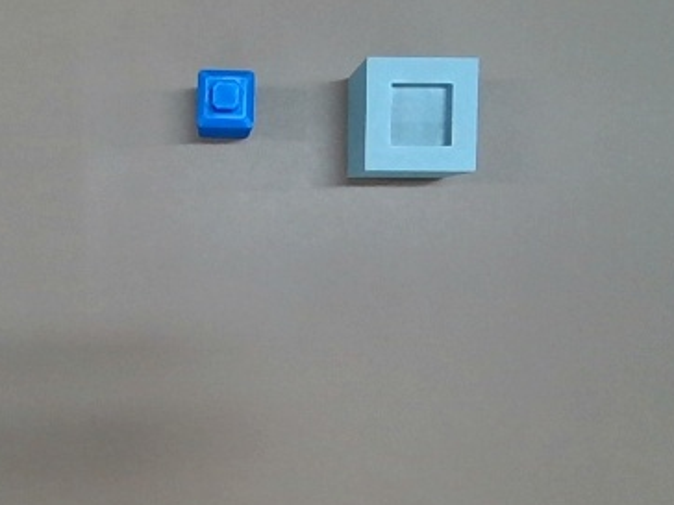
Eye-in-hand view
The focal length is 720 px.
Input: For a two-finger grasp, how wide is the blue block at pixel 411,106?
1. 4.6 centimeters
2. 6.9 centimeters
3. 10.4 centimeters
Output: 3
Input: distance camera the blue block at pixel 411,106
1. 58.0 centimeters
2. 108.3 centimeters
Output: 1
